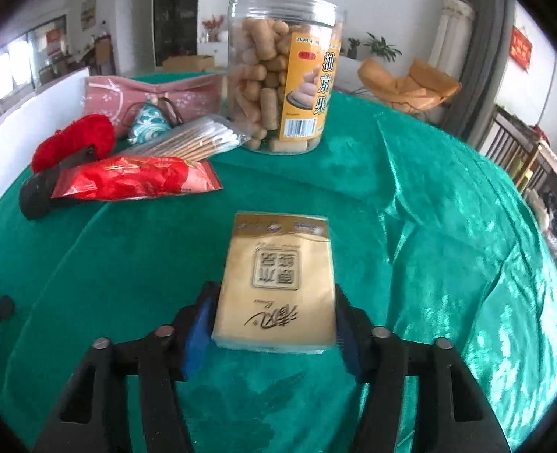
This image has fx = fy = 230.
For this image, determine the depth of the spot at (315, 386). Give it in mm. 95 millimeters.
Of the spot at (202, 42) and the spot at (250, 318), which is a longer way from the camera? The spot at (202, 42).
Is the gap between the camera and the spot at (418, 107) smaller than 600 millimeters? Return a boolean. False
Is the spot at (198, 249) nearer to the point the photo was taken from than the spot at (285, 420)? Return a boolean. False
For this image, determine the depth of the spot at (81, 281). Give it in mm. 110 millimeters.
